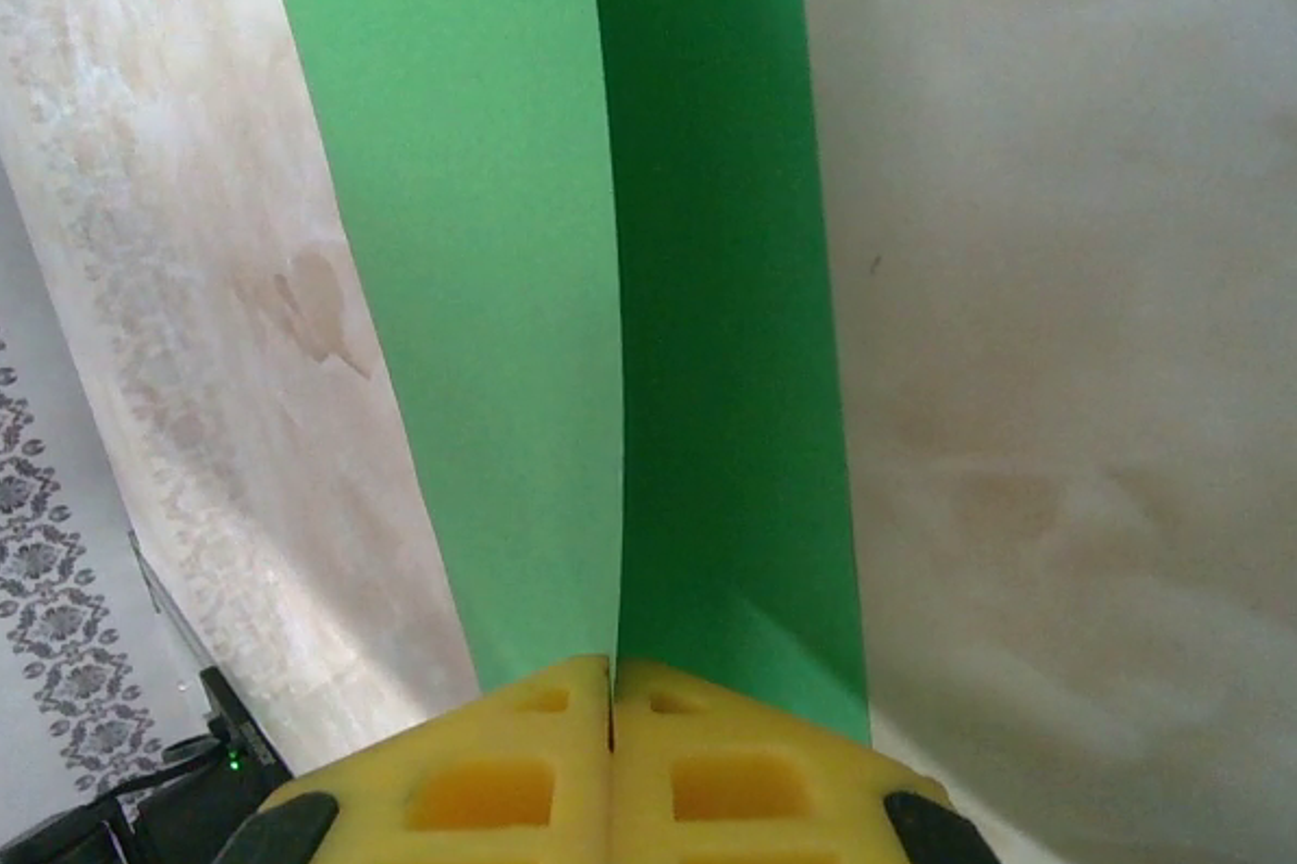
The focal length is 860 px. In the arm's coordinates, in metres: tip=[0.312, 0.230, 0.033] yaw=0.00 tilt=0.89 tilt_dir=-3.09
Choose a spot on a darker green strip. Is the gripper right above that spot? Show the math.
Darker green strip: pixel (738, 593)
Where the gripper would land: (735, 618)
Error right in the picture: about 0.000 m
Error up in the picture: about 0.004 m
Picture right, in the arm's axes = (cos(yaw), sin(yaw)) = (cos(0.00), sin(0.00)) = (1.000, 0.000)
Picture up, in the arm's axes = (-sin(yaw), cos(yaw)) = (0.000, 1.000)
Move = error right * picture right + error up * picture up = 0.000 * (1.000, 0.000) + 0.004 * (0.000, 1.000) = (0.000, 0.004) m
Goal = tip + move = (0.312, 0.230) + (0.000, 0.004) = (0.312, 0.234) m
Length of the move = sqrt(0.000^2 + 0.004^2) = 0.004 m
Lined up (within 0.02 m)? 0.004 < 0.02, so yes
